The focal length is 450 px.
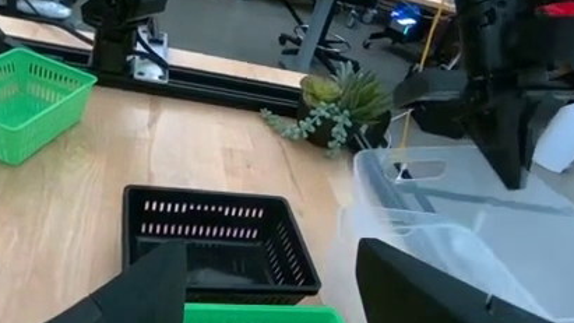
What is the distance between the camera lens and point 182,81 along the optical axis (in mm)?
658

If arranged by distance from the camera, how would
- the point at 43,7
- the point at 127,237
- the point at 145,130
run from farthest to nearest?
the point at 43,7
the point at 145,130
the point at 127,237

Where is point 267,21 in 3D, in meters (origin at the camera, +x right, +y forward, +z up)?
(-0.183, 3.977, 1.209)

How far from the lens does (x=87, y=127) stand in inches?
20.58

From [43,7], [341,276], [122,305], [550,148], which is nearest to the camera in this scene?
[122,305]

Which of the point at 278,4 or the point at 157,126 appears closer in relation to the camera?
the point at 157,126

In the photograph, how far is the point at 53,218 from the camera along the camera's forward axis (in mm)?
393

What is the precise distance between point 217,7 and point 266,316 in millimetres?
3904

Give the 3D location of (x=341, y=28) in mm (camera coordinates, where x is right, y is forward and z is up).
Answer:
(465, 4157, 1175)

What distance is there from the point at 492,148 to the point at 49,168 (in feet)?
1.385

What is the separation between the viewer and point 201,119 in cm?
62.3

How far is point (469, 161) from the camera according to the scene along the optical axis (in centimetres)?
43.6

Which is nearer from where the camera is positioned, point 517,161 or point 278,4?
point 517,161

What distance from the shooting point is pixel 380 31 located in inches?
165.91

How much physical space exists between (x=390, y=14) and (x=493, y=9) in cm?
396.3

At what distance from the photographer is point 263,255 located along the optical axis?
0.438 m

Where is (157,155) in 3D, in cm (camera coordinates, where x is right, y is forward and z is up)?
(-15.5, 52.4, 0.7)

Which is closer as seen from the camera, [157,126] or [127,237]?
[127,237]

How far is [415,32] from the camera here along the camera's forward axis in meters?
3.902

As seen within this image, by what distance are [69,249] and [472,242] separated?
37.5 cm

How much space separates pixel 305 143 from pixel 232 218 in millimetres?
255

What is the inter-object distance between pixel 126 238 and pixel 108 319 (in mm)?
288

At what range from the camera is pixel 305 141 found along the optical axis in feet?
2.168
